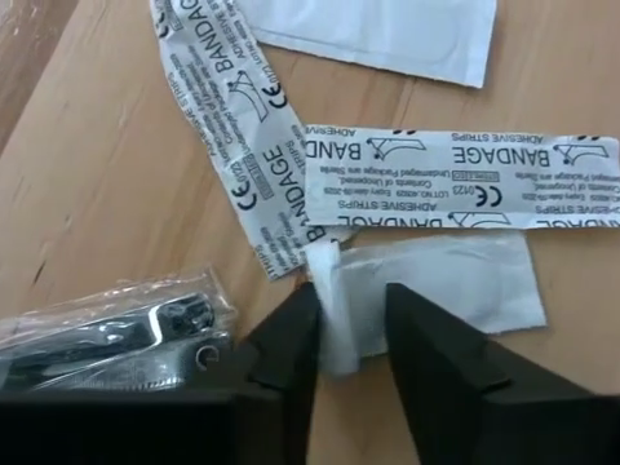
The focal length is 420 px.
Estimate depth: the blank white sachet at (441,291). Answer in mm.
96 mm

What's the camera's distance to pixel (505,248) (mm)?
97 mm

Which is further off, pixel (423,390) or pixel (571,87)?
Pixel (571,87)

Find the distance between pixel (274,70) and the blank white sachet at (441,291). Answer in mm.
65 mm

